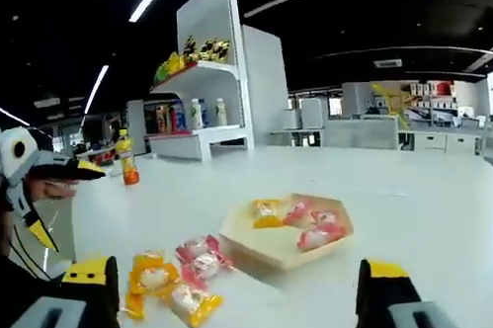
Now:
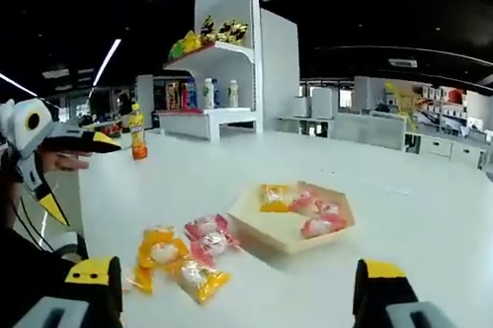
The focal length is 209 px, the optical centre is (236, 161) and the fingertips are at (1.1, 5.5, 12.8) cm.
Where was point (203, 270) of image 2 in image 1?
[195, 294]
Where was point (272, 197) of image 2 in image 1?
[265, 212]
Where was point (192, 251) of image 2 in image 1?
[183, 275]
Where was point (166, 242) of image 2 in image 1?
[156, 267]
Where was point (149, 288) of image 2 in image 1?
[141, 315]
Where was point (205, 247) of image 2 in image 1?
[196, 270]
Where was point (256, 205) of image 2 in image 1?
[248, 223]
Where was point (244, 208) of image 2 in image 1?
[236, 227]
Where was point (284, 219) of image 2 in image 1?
[278, 234]
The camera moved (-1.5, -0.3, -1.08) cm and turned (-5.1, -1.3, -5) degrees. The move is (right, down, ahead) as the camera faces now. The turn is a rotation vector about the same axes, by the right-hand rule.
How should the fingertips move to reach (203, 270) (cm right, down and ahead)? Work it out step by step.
In image 1: (195, 294)
Lens distortion: too large to triangulate
Depth by eye ≈ 21.5 cm
Right of the camera ≈ -3.8 cm
Down from the camera ≈ 12.5 cm
From the fingertips = (right, down, depth) - fingertips = (-3.8, 12.5, 21.5) - (1.1, 5.5, 12.8) = (-4.9, 7.0, 8.7) cm
Is that point where the fingertips would close? no
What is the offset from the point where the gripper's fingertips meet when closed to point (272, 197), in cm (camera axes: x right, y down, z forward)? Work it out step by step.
In image 1: (265, 212)
Lens distortion: small
Without the rotation = (265, 212) rotated by (5.1, 1.3, 5) degrees = (266, 195)
Parallax in x = 266 - 272 = -6 px, too small to triangulate
Depth by eye ≈ 37.4 cm
Right of the camera ≈ 6.6 cm
Down from the camera ≈ 6.5 cm
From the fingertips = (right, down, depth) - fingertips = (6.6, 6.5, 37.4) - (1.1, 5.5, 12.8) = (5.5, 1.0, 24.6) cm
Is that point where the fingertips would close? no
